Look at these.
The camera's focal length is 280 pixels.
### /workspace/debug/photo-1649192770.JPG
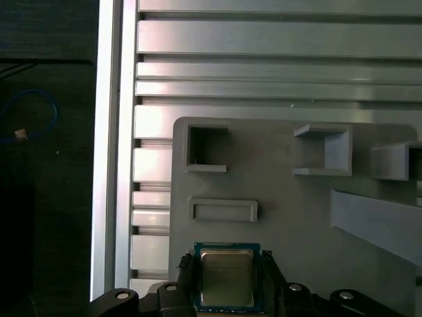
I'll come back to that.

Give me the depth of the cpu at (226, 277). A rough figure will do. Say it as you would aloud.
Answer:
six inches
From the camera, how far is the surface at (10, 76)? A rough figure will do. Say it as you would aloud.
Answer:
forty-five inches
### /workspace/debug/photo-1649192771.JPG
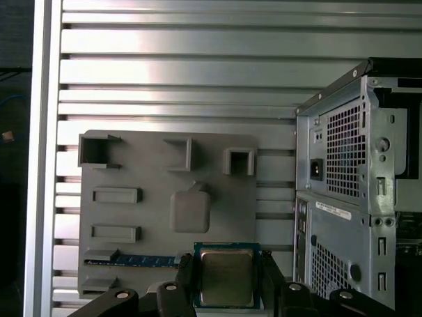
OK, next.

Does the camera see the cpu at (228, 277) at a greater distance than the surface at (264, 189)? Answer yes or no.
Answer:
no
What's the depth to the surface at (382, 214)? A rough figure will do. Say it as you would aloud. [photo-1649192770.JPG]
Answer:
seven inches
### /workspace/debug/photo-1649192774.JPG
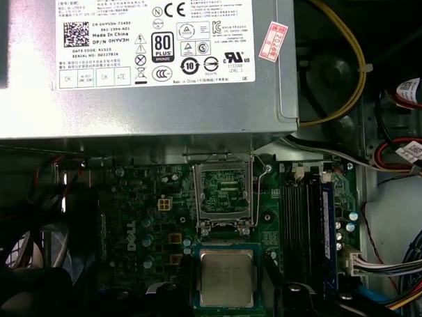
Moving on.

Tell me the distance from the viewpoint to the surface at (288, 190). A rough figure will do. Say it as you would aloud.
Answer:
nine inches
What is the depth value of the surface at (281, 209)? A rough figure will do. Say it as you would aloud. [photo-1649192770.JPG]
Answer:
ten inches
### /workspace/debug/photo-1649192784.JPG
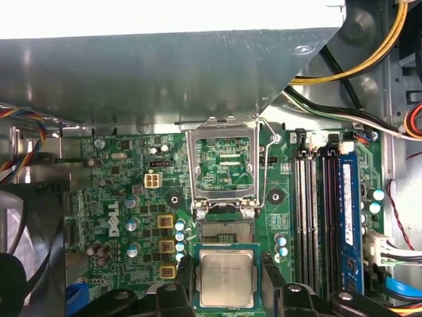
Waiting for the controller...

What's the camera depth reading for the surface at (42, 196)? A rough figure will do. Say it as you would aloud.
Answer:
six inches
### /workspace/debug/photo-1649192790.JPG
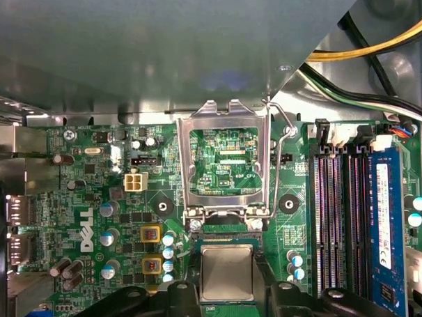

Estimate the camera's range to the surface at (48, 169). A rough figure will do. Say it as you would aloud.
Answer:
six inches
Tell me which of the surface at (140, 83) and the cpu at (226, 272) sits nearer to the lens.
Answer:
the surface at (140, 83)
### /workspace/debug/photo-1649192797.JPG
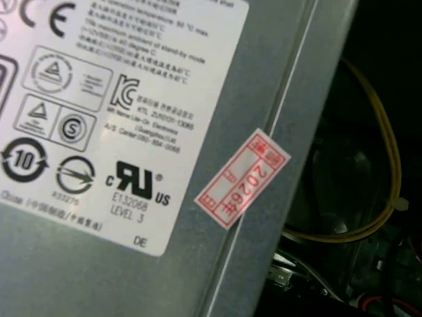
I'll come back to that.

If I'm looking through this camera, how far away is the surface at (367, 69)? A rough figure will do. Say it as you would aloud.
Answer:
four inches
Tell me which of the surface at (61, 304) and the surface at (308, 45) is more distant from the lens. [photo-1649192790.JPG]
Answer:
the surface at (61, 304)
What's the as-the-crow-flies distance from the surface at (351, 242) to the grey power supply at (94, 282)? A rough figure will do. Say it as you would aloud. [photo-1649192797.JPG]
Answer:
eight inches
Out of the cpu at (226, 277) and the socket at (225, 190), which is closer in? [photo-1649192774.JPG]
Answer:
the cpu
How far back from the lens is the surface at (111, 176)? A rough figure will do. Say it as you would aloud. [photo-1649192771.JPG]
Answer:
fourteen inches
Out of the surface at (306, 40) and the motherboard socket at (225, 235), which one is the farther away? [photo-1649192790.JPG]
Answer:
the motherboard socket at (225, 235)
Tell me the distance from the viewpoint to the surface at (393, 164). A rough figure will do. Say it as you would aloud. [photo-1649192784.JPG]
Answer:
eight inches
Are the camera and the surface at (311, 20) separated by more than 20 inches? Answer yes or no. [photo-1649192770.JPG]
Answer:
no
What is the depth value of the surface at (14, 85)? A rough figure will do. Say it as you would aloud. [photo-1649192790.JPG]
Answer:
four inches
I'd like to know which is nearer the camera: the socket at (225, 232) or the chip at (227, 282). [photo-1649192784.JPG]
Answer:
the chip
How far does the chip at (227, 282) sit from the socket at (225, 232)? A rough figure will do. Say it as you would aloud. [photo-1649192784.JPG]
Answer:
two inches
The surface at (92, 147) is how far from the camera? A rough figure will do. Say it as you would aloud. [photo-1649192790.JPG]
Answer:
seven inches
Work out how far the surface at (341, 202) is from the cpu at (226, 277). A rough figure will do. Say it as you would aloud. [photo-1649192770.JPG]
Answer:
five inches
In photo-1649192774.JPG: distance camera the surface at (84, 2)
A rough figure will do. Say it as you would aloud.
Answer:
four inches
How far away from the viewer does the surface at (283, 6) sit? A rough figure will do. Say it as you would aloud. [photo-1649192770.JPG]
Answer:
ten inches
